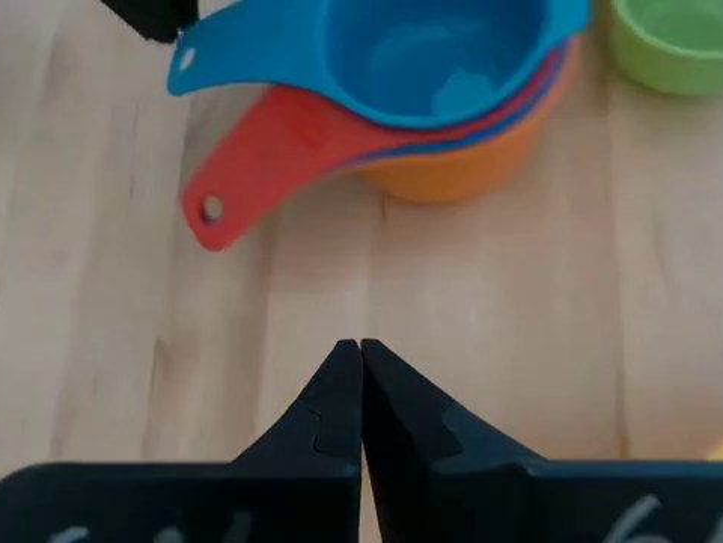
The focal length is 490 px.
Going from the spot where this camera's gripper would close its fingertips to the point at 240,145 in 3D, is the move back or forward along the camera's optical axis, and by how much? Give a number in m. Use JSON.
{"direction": "forward", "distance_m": 0.050}

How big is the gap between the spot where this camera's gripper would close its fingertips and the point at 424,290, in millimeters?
91

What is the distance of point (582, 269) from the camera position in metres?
0.19

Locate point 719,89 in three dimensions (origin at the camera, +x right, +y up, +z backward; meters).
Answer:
(0.129, 0.066, -0.190)

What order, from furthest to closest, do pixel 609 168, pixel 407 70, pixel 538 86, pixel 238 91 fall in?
pixel 238 91 → pixel 609 168 → pixel 407 70 → pixel 538 86

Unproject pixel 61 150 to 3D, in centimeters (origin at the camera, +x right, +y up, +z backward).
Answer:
(-15.7, 6.3, -24.0)

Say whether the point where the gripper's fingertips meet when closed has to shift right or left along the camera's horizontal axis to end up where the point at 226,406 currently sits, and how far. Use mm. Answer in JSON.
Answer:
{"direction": "left", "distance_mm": 56}

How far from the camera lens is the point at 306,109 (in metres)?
0.15

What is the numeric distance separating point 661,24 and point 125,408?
0.868 feet

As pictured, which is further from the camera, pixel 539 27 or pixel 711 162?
pixel 711 162

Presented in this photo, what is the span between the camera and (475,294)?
0.19 metres

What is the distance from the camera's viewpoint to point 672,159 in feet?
0.64

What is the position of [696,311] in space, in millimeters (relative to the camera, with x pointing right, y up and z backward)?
(117, -14, -182)

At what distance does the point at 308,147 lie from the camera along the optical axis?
0.494ft

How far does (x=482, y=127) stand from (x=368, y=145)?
3.4 cm

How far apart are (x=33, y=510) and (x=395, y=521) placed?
56 millimetres

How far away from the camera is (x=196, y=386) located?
0.20 meters

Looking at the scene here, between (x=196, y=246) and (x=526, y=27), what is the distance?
15.3cm

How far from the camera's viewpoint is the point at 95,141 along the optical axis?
238 millimetres

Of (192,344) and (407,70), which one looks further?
(192,344)

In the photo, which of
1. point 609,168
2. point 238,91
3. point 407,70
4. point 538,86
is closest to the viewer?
point 538,86

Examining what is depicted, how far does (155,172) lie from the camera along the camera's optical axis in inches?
8.96

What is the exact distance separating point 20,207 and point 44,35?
0.342 ft

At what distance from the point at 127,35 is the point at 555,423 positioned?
274 millimetres

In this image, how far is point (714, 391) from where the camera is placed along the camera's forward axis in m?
0.17

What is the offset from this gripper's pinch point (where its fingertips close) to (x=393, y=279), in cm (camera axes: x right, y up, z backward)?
(1.2, 1.6, -8.9)

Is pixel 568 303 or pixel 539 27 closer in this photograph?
pixel 539 27
